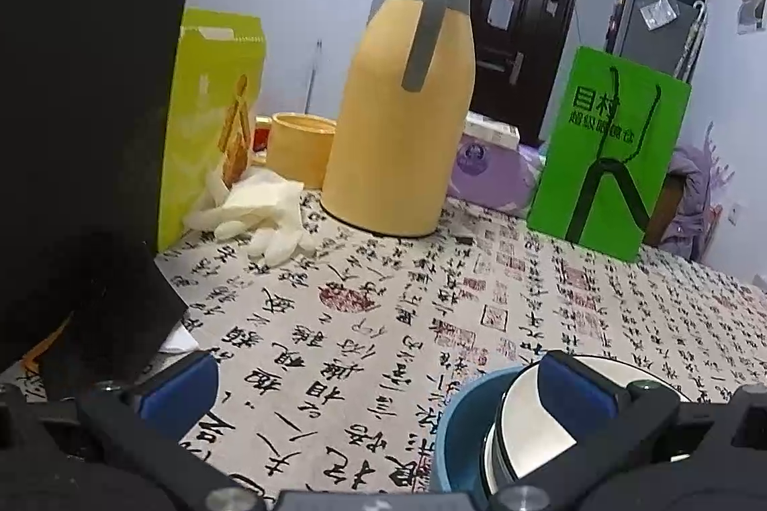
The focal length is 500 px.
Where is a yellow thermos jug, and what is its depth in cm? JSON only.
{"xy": [409, 86], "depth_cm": 47.8}
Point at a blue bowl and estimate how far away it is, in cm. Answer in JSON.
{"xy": [469, 413], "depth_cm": 20.7}
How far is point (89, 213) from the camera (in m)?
0.281
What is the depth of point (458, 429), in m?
0.198
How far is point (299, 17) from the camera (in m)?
2.822
